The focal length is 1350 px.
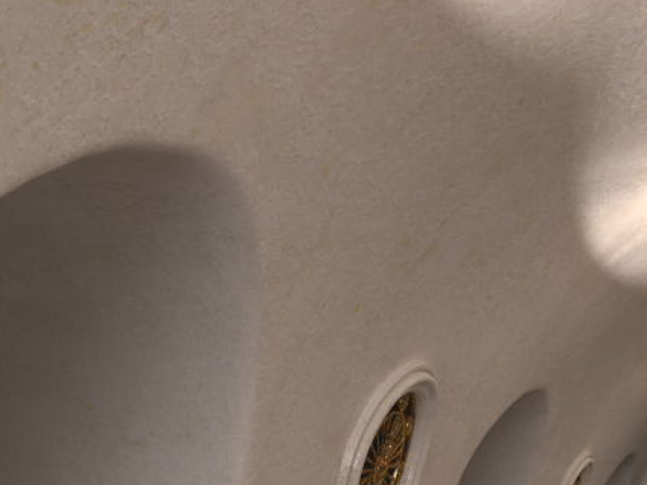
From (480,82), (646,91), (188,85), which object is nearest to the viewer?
(188,85)

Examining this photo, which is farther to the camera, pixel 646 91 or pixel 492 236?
pixel 492 236

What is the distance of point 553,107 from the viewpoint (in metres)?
6.14

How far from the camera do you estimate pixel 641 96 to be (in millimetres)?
6515

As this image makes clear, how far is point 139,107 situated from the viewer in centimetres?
400

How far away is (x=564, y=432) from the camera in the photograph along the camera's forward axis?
37.2ft

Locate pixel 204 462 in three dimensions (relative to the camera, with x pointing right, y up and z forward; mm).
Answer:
(-489, -913, 5616)

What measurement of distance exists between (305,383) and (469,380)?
8.05ft

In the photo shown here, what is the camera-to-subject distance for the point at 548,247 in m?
7.74

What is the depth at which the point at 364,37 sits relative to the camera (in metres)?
4.68

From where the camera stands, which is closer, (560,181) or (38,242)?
(38,242)

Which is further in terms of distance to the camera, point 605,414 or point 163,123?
point 605,414

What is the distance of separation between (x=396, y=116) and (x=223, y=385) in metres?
1.29

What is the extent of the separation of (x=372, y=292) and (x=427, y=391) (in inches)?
52.6

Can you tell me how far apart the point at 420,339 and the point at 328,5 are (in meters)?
2.98

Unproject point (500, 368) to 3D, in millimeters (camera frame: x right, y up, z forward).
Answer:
(1135, -812, 8615)

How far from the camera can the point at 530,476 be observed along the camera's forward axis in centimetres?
1095

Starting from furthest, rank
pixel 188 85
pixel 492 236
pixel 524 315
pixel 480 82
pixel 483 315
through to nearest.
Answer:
pixel 524 315, pixel 483 315, pixel 492 236, pixel 480 82, pixel 188 85

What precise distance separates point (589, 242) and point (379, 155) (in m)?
3.13

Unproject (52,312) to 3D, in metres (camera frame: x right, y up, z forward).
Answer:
(-1.06, -0.28, 5.49)

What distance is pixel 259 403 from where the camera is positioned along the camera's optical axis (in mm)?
5549

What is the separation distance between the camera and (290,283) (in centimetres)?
539

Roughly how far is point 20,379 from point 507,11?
250 centimetres
